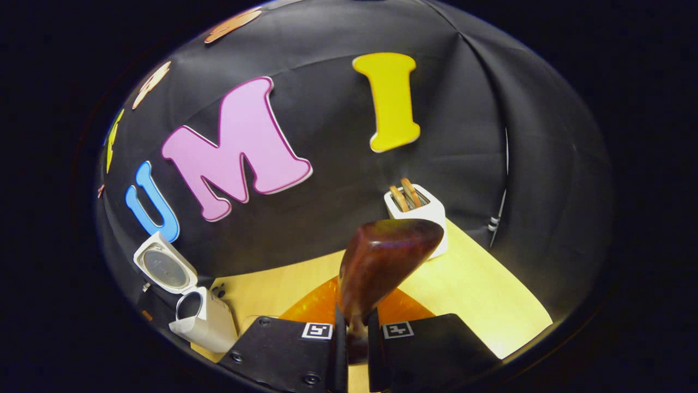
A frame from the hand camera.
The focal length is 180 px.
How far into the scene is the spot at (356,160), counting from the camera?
44.1 cm
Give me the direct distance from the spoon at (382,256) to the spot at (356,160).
40.7 cm
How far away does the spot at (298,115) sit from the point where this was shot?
33.0 cm
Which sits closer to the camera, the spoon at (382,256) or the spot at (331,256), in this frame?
The spoon at (382,256)
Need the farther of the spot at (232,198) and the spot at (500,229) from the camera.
The spot at (500,229)
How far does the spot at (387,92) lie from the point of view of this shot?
34.4 cm
